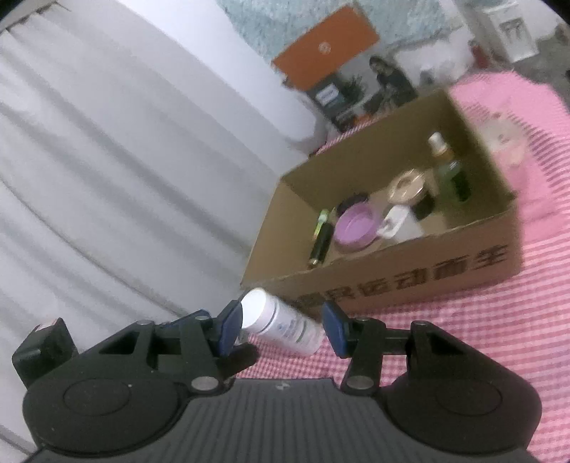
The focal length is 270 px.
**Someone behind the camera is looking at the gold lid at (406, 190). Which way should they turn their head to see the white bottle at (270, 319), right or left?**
Left.

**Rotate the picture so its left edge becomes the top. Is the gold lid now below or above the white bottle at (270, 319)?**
Below.

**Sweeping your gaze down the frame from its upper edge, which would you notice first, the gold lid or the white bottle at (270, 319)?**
The gold lid.

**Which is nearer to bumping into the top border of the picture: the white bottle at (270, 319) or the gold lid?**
The gold lid.

